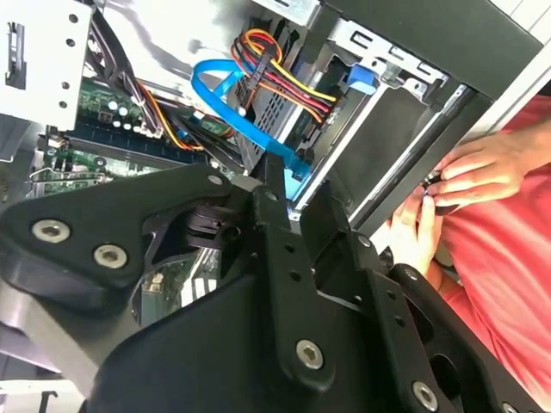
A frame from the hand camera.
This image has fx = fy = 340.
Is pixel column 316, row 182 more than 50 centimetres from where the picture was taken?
no
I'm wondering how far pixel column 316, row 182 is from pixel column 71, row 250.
19.7 centimetres
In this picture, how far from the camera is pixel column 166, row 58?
31.1 centimetres
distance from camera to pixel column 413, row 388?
6.5 centimetres
